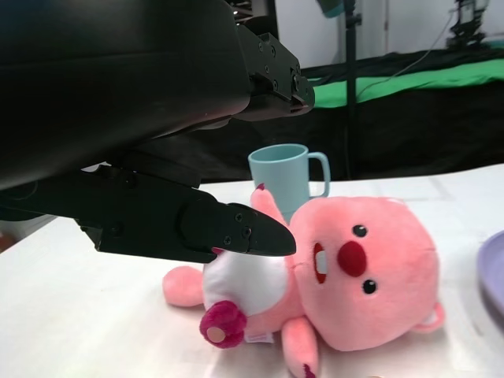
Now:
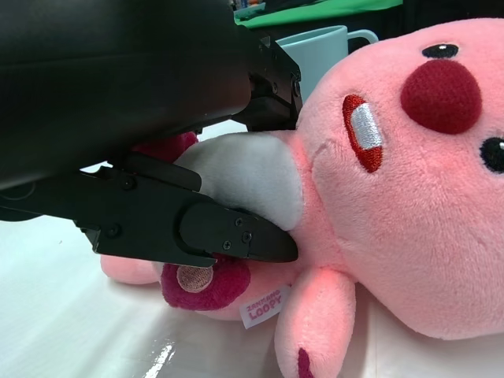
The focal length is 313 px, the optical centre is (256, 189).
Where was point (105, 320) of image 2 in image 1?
[163, 344]
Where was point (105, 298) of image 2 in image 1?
[157, 331]
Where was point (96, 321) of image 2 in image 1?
[157, 345]
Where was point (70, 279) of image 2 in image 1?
[123, 319]
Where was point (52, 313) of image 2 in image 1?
[120, 342]
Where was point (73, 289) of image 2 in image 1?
[129, 326]
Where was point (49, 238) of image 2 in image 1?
[90, 289]
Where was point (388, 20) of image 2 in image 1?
[335, 112]
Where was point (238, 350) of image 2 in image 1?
[252, 354]
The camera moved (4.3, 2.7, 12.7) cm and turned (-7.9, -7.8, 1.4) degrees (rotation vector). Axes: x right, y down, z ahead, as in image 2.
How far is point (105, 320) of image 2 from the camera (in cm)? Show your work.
Match in image 1: (163, 344)
Lens distortion: small
Corrected for the turn = (163, 344) rotated by (7.9, 7.8, -1.4) degrees = (215, 291)
Disparity in x = 215 - 105 = 110 px
Pixels from centre = 215 - 256 = -41 px
Depth = (focal length × move right - pixels from centre × move ahead) / disparity = (313 × 4.3 - (-41) × 12.7) / 110 = (1345.9 - (-520.7)) / 110 = 1866.6 / 110 = 17.0 cm
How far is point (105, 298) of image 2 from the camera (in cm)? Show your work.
Match in image 1: (157, 331)
Lens distortion: small
Corrected for the turn = (157, 331) rotated by (7.9, 7.8, -1.4) degrees = (209, 280)
Disparity in x = 209 - 105 = 104 px
Pixels from centre = 209 - 256 = -47 px
Depth = (focal length × move right - pixels from centre × move ahead) / disparity = (313 × 4.3 - (-47) × 12.7) / 104 = (1345.9 - (-596.9)) / 104 = 1942.8 / 104 = 18.7 cm
